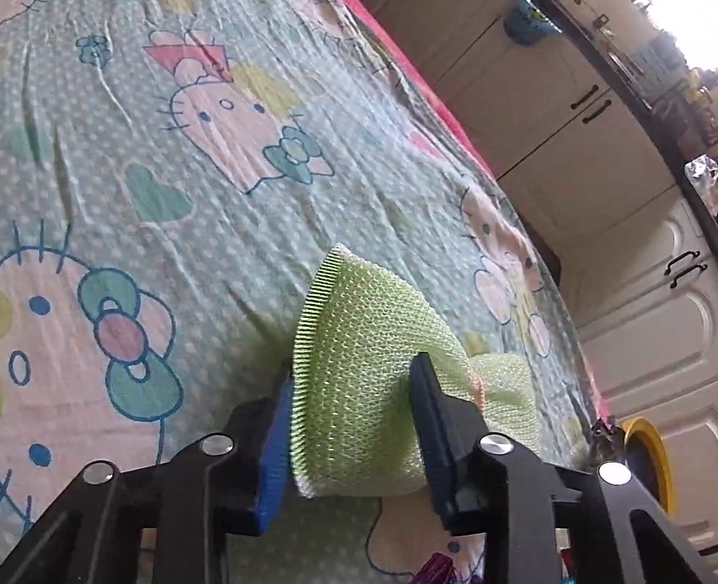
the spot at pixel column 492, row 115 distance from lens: 1.239 m
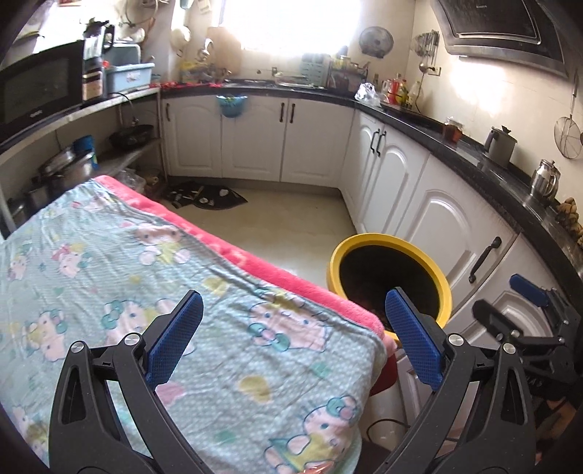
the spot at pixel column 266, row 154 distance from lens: 1.414 m
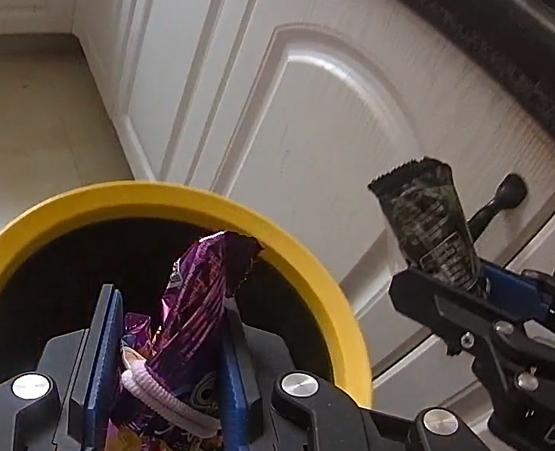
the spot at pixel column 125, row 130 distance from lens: 0.930 m
